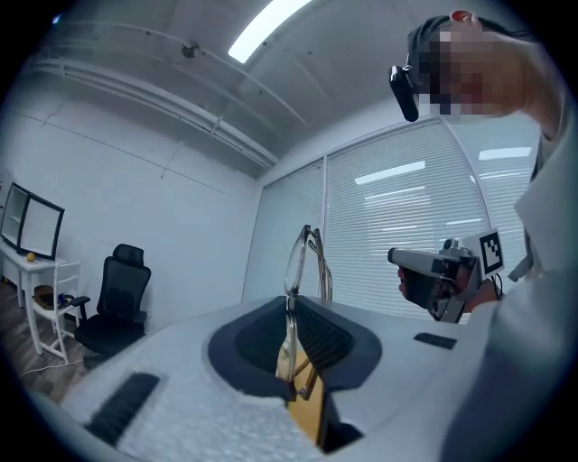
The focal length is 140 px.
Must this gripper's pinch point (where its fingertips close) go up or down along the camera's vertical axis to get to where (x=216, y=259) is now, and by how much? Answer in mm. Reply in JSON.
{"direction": "down", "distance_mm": 333}

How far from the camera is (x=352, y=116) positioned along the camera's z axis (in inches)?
45.65

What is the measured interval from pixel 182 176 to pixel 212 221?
73.1 cm

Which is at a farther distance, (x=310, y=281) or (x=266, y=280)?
(x=266, y=280)

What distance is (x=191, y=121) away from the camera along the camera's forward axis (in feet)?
3.905

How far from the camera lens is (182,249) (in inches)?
54.37

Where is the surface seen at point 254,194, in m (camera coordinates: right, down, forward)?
(-0.579, -0.581, 2.172)

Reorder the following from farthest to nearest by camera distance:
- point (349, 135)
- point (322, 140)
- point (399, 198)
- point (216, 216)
1. point (216, 216)
2. point (322, 140)
3. point (349, 135)
4. point (399, 198)

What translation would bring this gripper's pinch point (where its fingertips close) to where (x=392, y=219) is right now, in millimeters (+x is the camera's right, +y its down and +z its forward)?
(648, -116, 638)

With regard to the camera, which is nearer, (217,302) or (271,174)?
(217,302)

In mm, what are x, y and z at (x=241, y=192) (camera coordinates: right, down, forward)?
(-745, -578, 2023)

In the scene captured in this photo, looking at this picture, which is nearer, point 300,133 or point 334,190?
point 334,190

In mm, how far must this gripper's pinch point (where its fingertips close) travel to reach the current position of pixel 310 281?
983

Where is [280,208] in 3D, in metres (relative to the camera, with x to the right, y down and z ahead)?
(-0.104, -0.242, 1.575)

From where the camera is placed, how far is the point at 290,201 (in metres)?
1.485

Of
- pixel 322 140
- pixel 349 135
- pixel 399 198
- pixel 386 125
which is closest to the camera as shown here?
pixel 399 198

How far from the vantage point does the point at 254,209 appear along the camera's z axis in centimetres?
203.0

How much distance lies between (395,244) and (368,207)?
319 mm

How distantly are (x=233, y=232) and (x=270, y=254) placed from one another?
2.344 feet

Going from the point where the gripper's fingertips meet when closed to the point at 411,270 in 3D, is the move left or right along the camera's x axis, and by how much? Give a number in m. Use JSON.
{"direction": "right", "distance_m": 0.168}

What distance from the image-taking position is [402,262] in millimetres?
151

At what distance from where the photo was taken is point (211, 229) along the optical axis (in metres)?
1.650

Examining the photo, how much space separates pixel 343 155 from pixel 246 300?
6.401 ft

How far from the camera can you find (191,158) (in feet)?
5.047

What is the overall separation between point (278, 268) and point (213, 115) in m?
1.901

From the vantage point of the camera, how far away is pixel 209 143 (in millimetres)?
1733

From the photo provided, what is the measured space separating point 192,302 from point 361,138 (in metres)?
2.529
